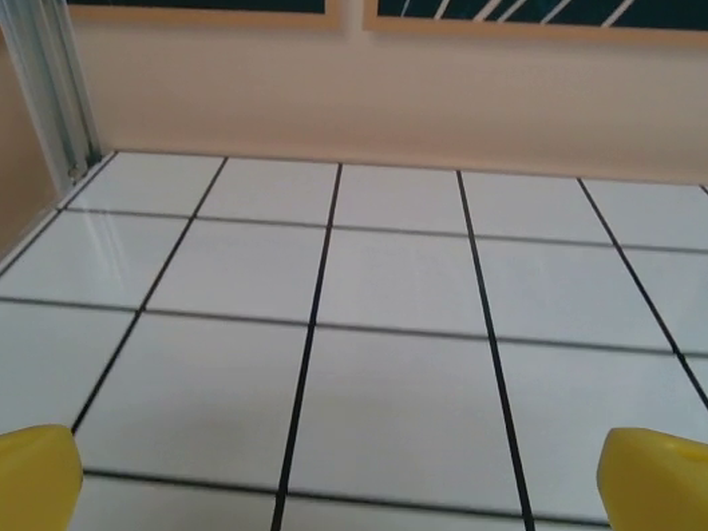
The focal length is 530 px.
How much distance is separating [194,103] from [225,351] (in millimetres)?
283

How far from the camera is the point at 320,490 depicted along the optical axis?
21.9 cm

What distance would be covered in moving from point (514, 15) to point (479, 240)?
0.185 metres

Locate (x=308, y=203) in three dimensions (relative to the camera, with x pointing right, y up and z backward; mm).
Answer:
(-35, 47, -400)

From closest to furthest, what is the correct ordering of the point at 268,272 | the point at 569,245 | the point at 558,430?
the point at 558,430, the point at 268,272, the point at 569,245

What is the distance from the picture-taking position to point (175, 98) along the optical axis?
0.469 meters

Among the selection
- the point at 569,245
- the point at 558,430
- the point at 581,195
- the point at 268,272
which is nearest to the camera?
the point at 558,430

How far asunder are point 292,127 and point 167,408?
0.993 feet

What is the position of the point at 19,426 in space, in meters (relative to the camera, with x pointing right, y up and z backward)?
(-0.153, -0.073, -0.235)

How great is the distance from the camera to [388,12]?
0.416 metres

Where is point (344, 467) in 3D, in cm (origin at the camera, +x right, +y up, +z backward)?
(-0.4, -8.7, -22.7)

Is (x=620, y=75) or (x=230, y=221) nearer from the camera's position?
(x=230, y=221)

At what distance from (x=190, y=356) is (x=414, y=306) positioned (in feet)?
0.422

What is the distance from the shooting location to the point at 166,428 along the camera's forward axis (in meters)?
0.238

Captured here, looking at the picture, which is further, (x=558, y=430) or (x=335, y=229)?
(x=335, y=229)

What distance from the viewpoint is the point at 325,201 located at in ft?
1.326

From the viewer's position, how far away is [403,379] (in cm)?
26.9

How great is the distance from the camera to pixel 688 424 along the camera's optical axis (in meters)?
0.254

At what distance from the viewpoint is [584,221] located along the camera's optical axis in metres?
0.394

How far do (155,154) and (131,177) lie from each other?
44 millimetres

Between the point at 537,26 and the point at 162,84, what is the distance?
1.045ft

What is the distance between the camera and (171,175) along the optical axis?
16.90 inches

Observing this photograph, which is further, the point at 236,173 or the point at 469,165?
the point at 469,165
